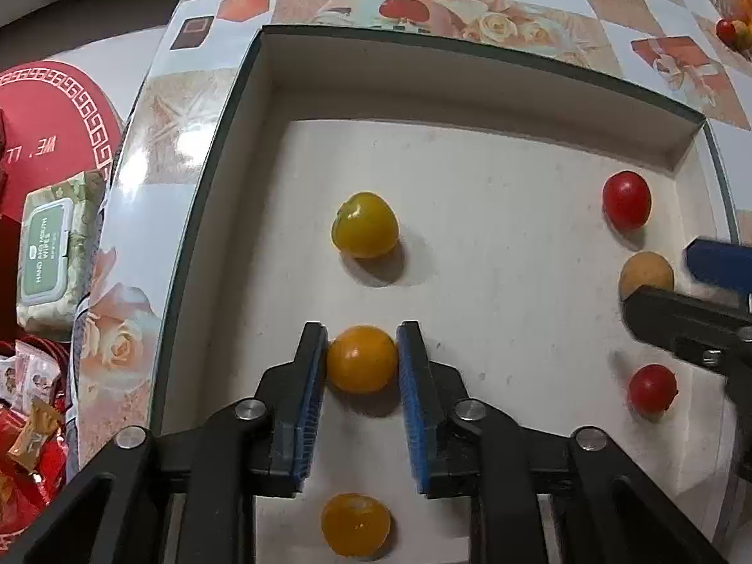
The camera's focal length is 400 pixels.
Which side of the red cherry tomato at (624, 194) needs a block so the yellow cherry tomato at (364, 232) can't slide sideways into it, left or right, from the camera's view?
left
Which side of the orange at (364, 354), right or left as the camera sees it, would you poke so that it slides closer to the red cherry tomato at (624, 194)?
left
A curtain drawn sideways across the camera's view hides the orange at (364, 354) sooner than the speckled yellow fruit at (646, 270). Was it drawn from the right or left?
left
